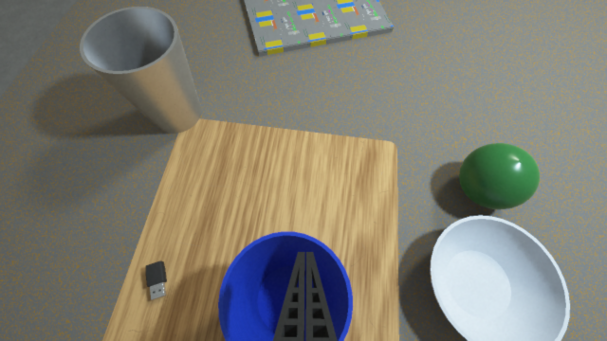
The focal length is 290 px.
- What move in the plane perpendicular to the gripper's axis makes the tool tip face the USB stick at (156,279) head-on? [inches]
- 5.4 inches left, 3.8 inches down
- Relative to my gripper, is the ball at (499,176) on the left or the right?
- right
- Distance the end effector must still advance to come level with the ball at (499,176)? [inches]
- 4.3 inches
- For the gripper to line up with the book at (313,23), what vertical move in the gripper's frame is needed? [inches]
- 4.2 inches up
- The cup at (267,285) vs. the bowl at (498,282) — which is nearer the gripper?
- the cup
